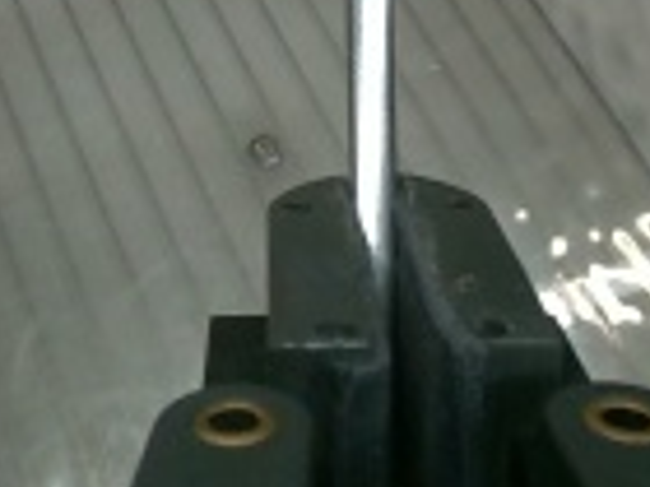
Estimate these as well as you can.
Q: What's the distance from my viewpoint to point column 225, row 155?
A: About 8.3 inches
Q: Need depth of point column 85, row 215 from the camera.
A: About 8.0 inches
Q: Tell me how far into the scene point column 596, row 211 sits, measured from the camera.
A: About 8.3 inches
Q: Can you tell how far point column 568, row 146 is from the camera?
A: About 8.5 inches
Q: Distance between point column 76, row 326 and point column 568, row 146 please
A: About 4.3 inches
